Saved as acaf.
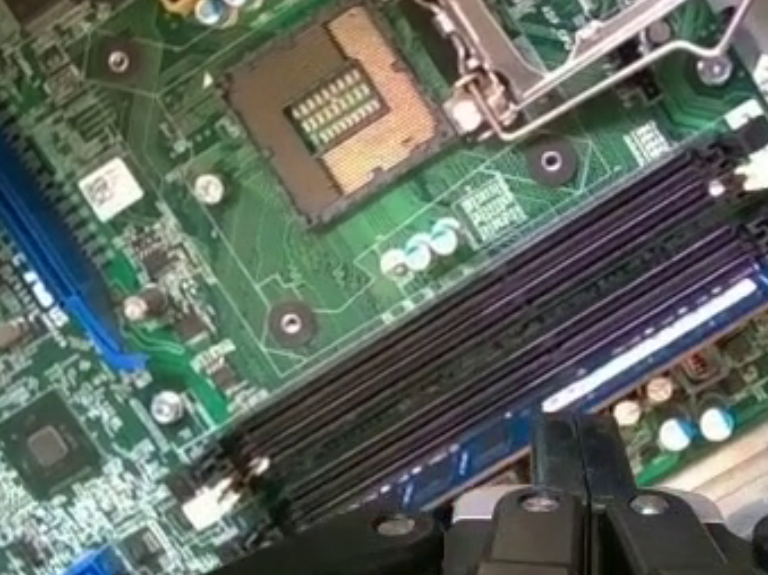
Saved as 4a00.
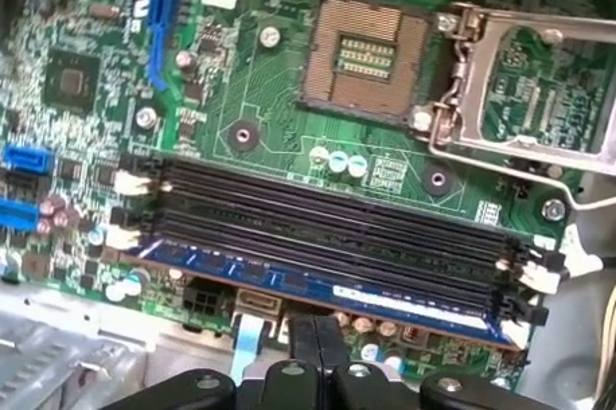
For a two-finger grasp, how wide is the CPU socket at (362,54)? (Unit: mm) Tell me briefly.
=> 40 millimetres, roughly.
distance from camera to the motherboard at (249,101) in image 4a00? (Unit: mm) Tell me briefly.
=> It's about 203 millimetres away.
